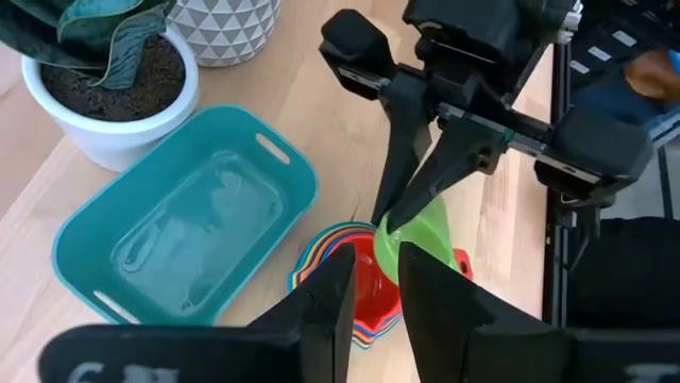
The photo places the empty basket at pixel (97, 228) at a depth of 22.3 cm.
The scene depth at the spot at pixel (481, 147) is 19.6 cm.
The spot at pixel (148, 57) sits 23.5 cm from the camera.
